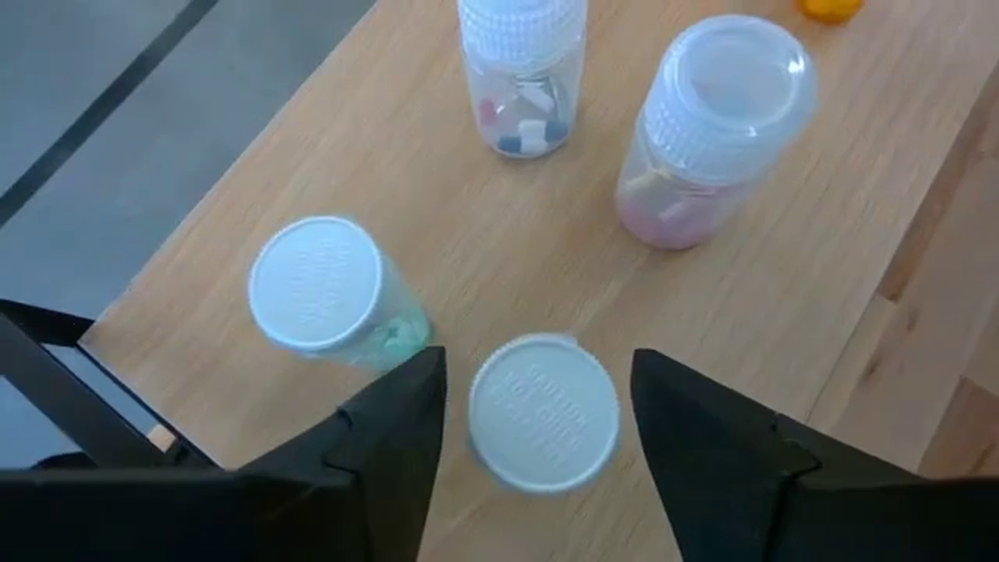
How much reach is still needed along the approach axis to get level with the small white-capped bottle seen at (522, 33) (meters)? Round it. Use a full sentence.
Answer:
Ignoring sideways offset, the small white-capped bottle seen at (522, 33) is ahead of the fingertips along the gripper's axis by 0.03m.
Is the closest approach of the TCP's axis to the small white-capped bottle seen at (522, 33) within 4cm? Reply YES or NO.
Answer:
NO
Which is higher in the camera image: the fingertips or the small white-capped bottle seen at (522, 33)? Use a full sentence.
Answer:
In the camera image, the small white-capped bottle seen at (522, 33) appears higher than the fingertips.
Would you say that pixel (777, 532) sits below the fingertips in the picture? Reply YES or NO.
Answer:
YES.
